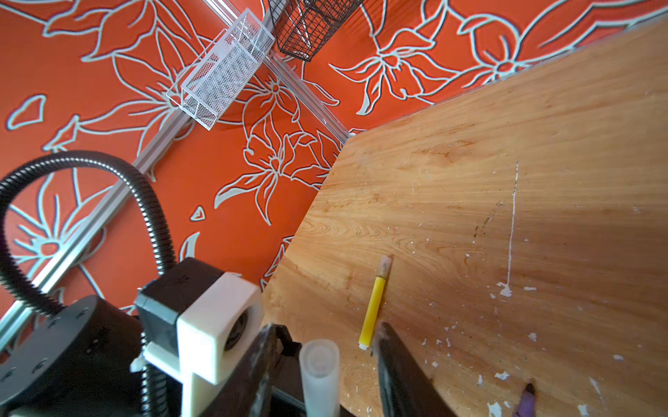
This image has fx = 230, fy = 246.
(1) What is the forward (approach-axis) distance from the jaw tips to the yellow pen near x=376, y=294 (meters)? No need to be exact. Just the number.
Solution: 0.20
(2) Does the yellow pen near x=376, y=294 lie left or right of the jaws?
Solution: right
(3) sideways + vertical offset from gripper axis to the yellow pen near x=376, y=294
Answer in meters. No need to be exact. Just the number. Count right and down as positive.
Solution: 0.08, 0.20
